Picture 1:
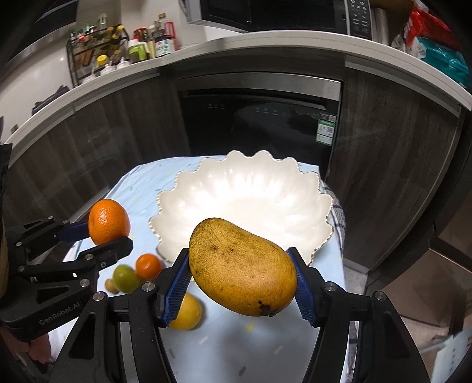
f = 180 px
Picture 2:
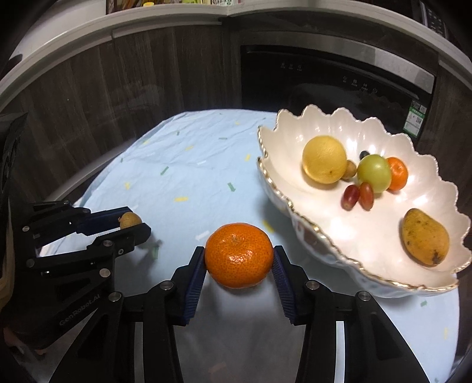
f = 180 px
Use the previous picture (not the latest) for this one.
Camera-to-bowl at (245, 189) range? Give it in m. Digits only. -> 0.377
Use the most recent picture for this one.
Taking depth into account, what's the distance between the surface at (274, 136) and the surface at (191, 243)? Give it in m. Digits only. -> 0.140
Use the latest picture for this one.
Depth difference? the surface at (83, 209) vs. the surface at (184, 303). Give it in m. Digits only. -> 0.049
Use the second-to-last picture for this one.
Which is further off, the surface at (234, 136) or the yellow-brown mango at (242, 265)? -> surface at (234, 136)
